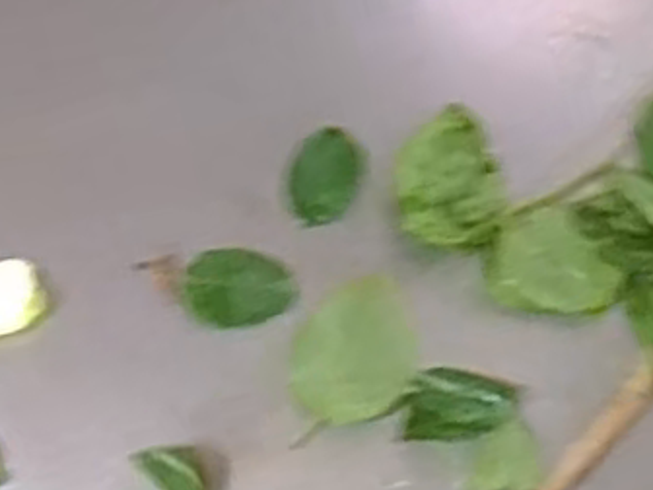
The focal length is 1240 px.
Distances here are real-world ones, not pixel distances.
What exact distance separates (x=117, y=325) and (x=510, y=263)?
17.9cm

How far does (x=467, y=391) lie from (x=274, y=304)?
0.315 feet

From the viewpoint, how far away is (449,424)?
54.3cm

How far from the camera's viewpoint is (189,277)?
0.569 metres

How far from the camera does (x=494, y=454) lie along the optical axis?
1.772 ft

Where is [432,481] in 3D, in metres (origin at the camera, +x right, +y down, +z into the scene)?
(0.046, 0.104, 0.540)

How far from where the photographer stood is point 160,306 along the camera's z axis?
56.2cm

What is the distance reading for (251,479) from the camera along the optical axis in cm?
53.8

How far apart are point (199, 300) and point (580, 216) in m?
0.185

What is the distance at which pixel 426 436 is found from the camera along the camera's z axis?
0.543 m

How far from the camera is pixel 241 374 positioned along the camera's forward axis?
55.3cm

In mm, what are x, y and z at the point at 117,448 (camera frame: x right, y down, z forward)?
(-88, 86, 535)

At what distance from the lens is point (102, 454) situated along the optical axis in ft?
1.754

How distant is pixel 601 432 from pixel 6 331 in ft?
0.864

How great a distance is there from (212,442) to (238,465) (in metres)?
0.015

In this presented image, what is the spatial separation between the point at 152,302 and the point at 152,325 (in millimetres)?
11

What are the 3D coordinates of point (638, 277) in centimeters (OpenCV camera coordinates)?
(14.5, 1.5, 56.4)

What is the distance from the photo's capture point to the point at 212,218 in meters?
0.578
